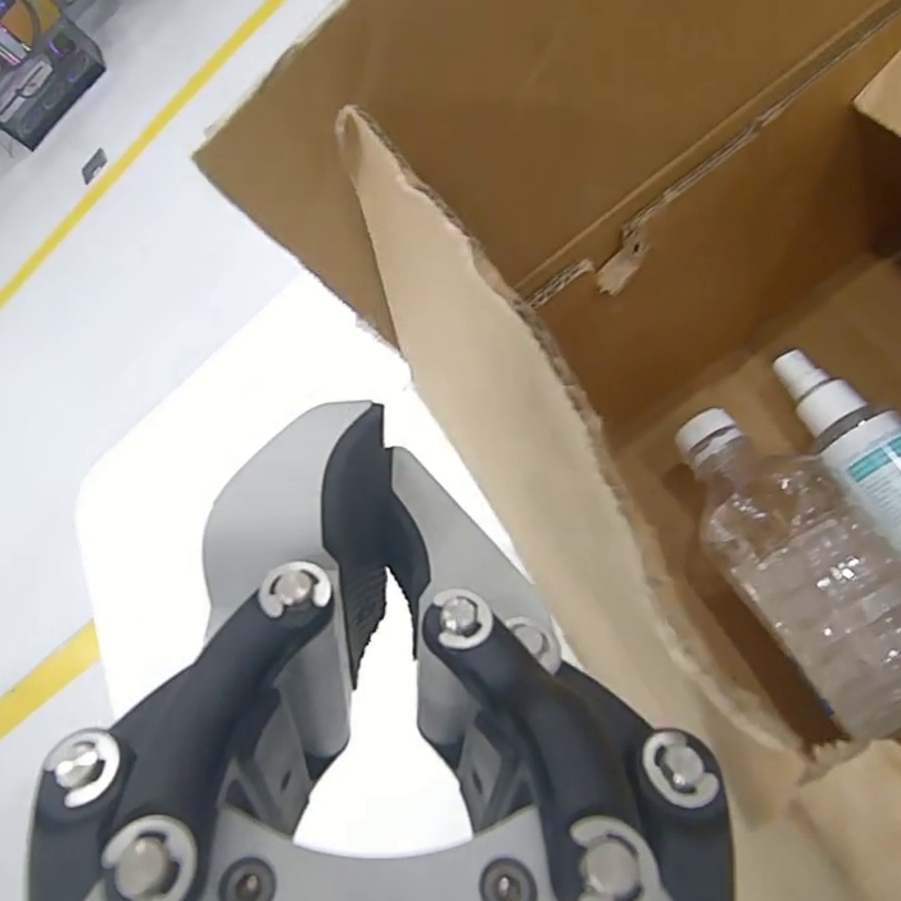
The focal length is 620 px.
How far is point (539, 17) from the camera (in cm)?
16.0
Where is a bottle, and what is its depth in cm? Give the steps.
Pixel: (890, 660)
Edges: (793, 657), (900, 559)
Apparent size = √((900 − 793)² + (657 − 559)²) = 145 px
Real size ≈ 5.8 cm
Depth = focal length × real size / apparent size = 620 × 5.8 / 145 = 24.8 cm
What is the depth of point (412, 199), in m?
0.138
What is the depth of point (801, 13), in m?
0.186
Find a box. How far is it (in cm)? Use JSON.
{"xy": [850, 67], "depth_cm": 20.7}
